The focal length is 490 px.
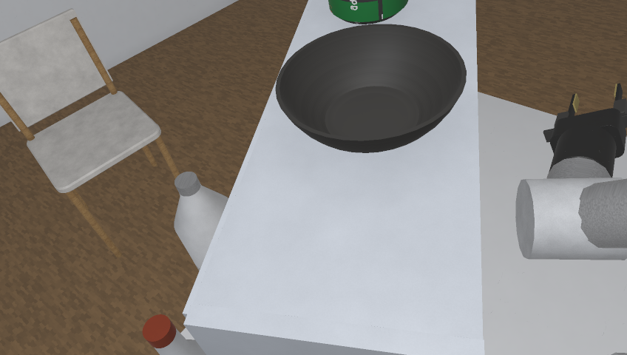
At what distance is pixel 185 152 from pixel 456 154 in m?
2.313

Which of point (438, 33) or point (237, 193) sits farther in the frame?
point (438, 33)

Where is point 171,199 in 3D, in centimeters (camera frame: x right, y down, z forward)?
(-66.4, 10.2, 231.0)

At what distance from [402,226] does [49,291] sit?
7.060 ft

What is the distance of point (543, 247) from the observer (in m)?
0.501

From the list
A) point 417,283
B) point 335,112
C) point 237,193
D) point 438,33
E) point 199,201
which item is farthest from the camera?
point 199,201

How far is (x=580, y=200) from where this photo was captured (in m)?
0.491

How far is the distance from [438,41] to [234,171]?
81.63 inches

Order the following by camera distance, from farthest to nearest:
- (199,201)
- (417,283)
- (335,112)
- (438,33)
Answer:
(199,201) > (438,33) > (335,112) > (417,283)

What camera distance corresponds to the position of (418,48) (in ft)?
1.223

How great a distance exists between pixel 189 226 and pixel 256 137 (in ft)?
1.071

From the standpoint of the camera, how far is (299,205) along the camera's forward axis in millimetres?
325

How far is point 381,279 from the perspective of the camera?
0.280 m

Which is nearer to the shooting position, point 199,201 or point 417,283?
point 417,283

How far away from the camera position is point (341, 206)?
0.319 metres

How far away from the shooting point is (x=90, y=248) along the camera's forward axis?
85.82 inches

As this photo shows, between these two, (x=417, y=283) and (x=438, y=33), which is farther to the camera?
(x=438, y=33)

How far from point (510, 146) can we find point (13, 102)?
181.6 cm

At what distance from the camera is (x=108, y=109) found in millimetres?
2079

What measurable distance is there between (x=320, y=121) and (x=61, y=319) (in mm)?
1974

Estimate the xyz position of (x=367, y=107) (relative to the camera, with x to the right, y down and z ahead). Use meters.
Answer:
(0.041, -0.053, 0.375)

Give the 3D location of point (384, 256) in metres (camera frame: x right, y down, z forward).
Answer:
(0.042, 0.046, 0.289)

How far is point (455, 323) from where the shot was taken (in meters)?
0.256
